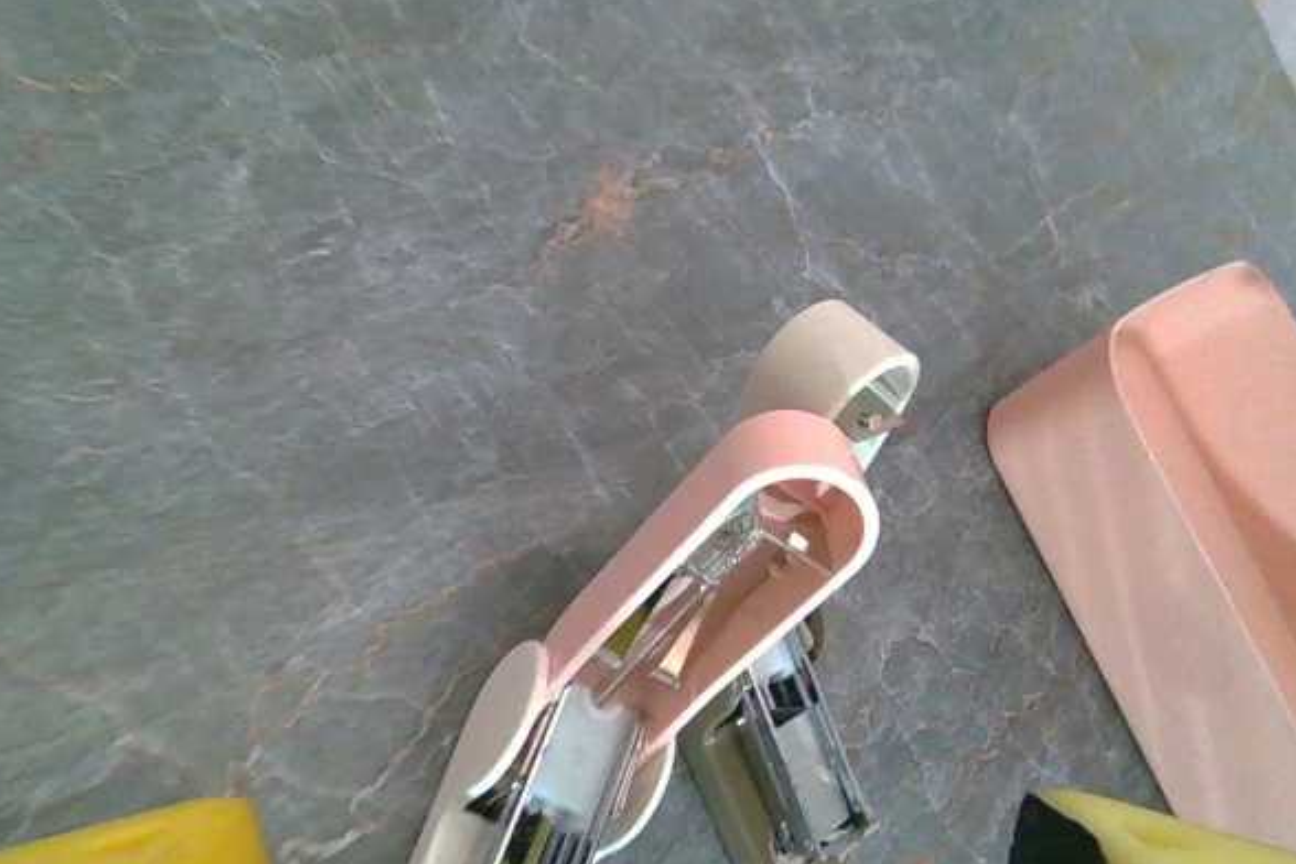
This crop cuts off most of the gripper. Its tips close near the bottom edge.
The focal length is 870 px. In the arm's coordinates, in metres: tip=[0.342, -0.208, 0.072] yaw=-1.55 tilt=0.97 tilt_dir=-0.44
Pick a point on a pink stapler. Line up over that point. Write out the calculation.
Pink stapler: at (563, 757)
Going straight down, the gripper lands at: (461, 847)
Offset right in the picture ~ 0.010 m
Offset up in the picture ~ 0.013 m
Picture right, in the arm's axes = (cos(yaw), sin(yaw)) = (cos(-1.55), sin(-1.55)) = (0.021, -1.000)
Picture up, in the arm's axes = (-sin(yaw), cos(yaw)) = (1.000, 0.021)
Move = offset right * picture right + offset up * picture up = 0.010 * (0.021, -1.000) + 0.013 * (1.000, 0.021) = (0.013, -0.010) m
Target = tip + move = (0.342, -0.208) + (0.013, -0.010) = (0.355, -0.218) m
Length of the move = sqrt(0.013**2 + (-0.010)**2) = 0.016 m
Lined up before moving (within 0.02 m)? 0.016 < 0.02, so yes
